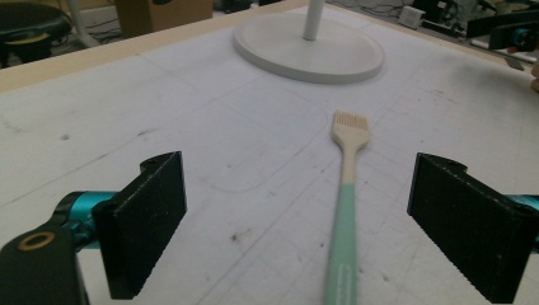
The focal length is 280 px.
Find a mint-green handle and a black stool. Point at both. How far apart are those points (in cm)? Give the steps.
Mint-green handle: pixel (340, 281), depth ≈ 15.0 cm
Black stool: pixel (34, 23), depth ≈ 82.2 cm
Gap in the image plane ≈ 87.2 cm
Depth gap = 82.2 - 15.0 = 67.2 cm
Total distance = sqrt(gap in the image plane^2 + depth gap^2) = sqrt(87.2^2 + 67.2^2) = 110.1 cm
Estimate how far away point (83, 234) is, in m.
0.067
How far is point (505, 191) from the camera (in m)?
0.222
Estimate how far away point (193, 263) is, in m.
0.149
